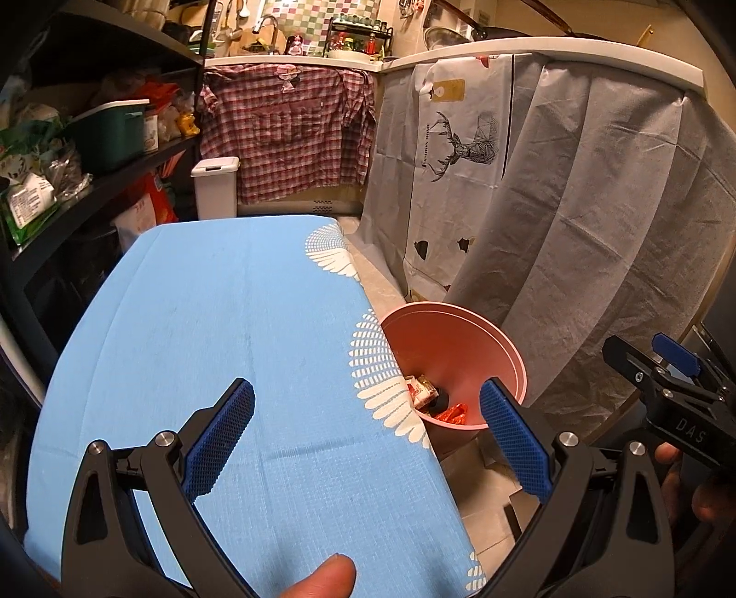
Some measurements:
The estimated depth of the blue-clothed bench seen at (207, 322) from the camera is 324 mm.
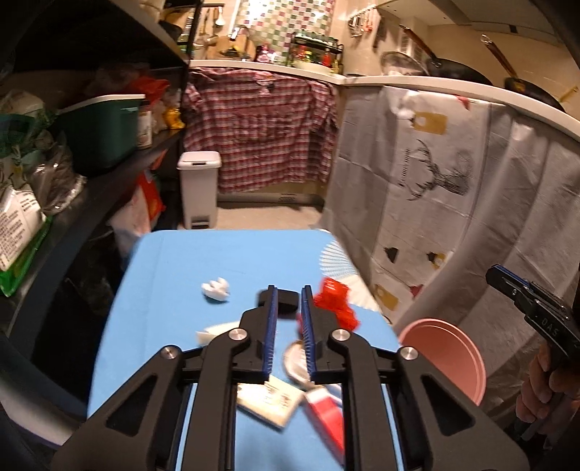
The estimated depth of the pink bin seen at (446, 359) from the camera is 382 mm.
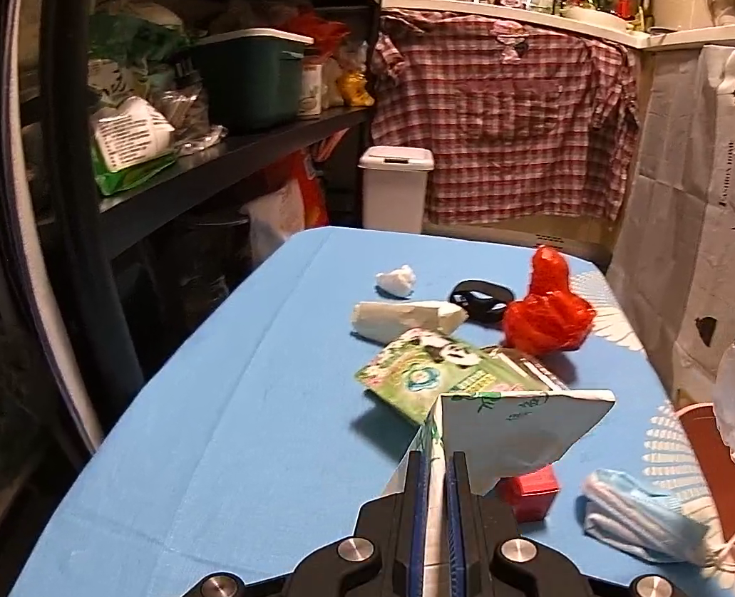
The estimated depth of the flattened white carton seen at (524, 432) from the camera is 150 mm.
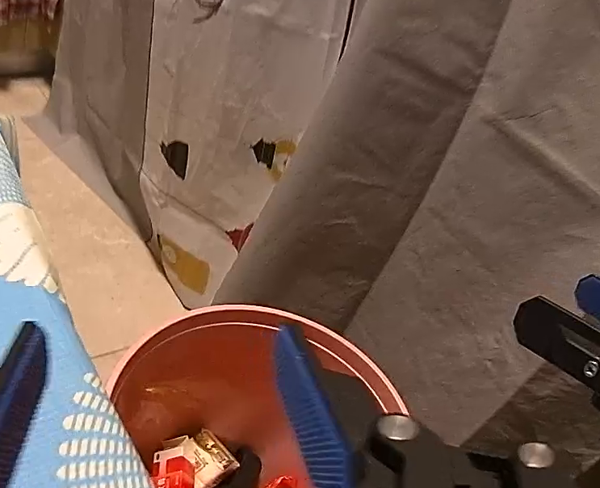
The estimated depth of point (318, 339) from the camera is 441 mm.
